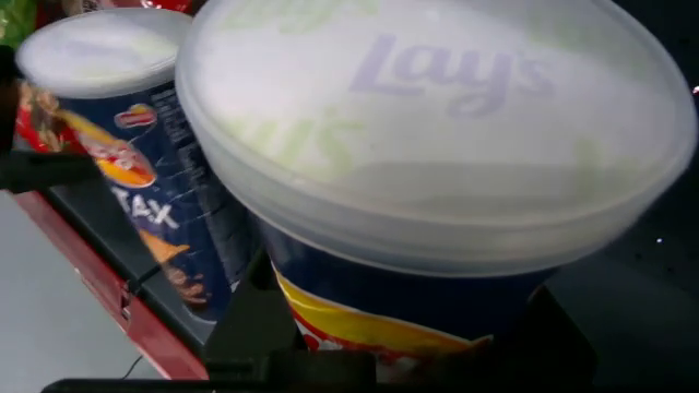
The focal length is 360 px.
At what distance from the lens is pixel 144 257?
1.054 feet

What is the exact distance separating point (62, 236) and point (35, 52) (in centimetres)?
27.8

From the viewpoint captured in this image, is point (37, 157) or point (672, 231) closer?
point (37, 157)

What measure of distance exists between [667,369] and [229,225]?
334mm

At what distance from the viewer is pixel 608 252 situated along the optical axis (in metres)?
0.336

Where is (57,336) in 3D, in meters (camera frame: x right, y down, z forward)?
(-0.931, 0.444, 1.150)

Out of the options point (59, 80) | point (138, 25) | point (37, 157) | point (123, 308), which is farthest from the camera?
point (123, 308)

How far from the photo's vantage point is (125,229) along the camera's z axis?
0.342 metres

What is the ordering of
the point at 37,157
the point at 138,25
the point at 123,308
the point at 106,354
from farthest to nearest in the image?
the point at 106,354
the point at 123,308
the point at 37,157
the point at 138,25

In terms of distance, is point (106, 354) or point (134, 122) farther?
point (106, 354)

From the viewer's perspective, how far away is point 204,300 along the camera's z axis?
242 mm

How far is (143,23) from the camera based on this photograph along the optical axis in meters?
0.147

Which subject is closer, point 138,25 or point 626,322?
point 138,25

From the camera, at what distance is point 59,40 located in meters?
0.140

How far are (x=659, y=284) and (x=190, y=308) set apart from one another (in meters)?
0.392

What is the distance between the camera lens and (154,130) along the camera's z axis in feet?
0.459

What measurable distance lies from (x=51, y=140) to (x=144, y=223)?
28.5cm

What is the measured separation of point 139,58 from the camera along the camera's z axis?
128mm

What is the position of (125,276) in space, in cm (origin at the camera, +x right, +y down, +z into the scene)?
(-19.4, 6.8, 31.1)

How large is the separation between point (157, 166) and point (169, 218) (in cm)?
3.8

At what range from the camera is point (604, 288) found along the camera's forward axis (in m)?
0.316

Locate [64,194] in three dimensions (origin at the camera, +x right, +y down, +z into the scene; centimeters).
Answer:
(-29.3, -0.3, 37.1)

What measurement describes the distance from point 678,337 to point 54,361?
1.477m
